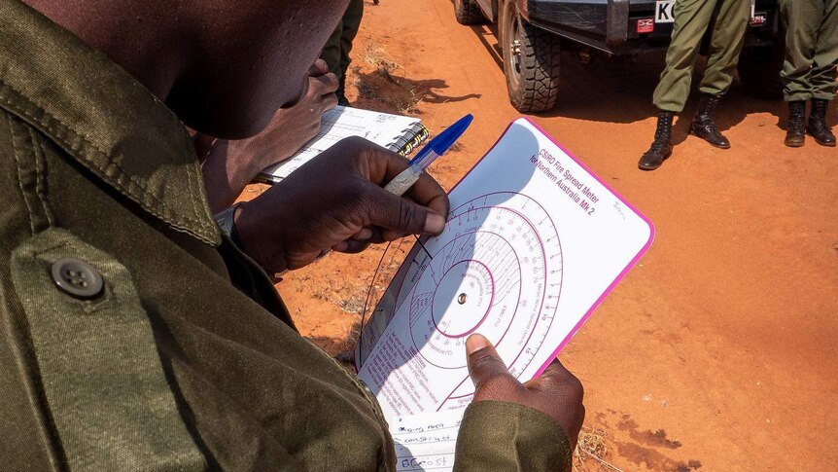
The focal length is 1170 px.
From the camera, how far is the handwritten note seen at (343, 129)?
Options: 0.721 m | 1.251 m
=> 1.251 m
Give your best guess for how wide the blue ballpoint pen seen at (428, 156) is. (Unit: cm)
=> 1.2 cm
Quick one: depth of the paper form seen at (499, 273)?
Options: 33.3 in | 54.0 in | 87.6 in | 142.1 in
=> 33.3 in
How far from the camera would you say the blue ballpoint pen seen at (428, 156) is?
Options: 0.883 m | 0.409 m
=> 0.883 m
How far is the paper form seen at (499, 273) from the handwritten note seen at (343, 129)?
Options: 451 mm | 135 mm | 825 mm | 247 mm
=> 451 mm
